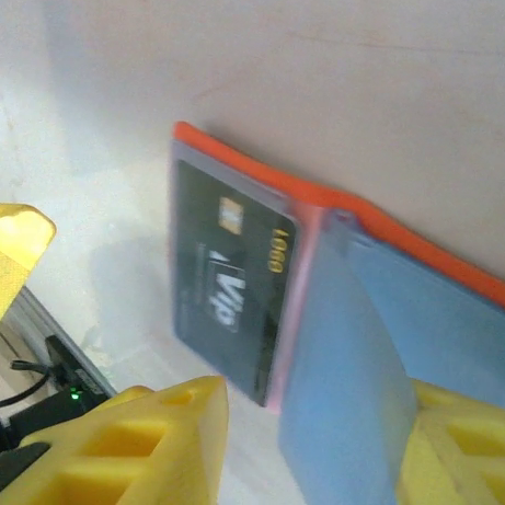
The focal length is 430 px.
**With depth held fixed, what translation aligns the gripper with the card holder at pixel (x=467, y=319)?**
Right: 4 cm, up: 1 cm

